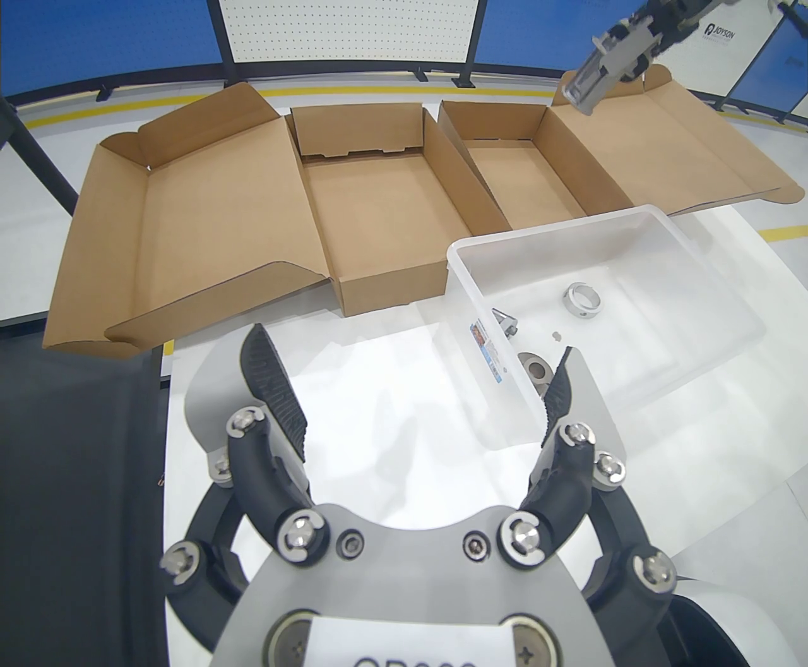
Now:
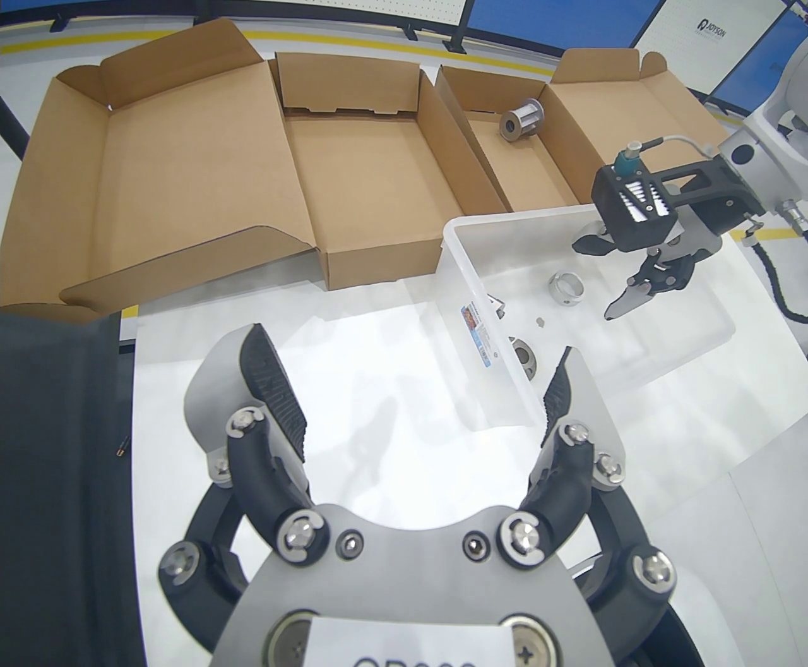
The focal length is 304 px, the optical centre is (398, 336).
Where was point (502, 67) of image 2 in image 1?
[510, 96]
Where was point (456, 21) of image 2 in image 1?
[462, 59]
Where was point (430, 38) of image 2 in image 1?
[439, 78]
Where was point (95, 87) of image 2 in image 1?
[134, 151]
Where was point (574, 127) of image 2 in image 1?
[578, 143]
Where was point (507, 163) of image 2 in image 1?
[513, 185]
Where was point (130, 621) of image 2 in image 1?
[158, 641]
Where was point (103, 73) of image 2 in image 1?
[140, 138]
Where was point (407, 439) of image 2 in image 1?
[424, 459]
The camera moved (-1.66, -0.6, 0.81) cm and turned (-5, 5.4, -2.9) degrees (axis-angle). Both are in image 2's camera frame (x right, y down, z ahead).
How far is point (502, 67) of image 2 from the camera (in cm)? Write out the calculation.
Same point in image 1: (510, 96)
Lens distortion: too large to triangulate
Depth by eye ≈ 158.5 cm
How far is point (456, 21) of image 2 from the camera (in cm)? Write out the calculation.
Same point in image 1: (462, 59)
Lens distortion: too large to triangulate
Depth by eye ≈ 153.1 cm
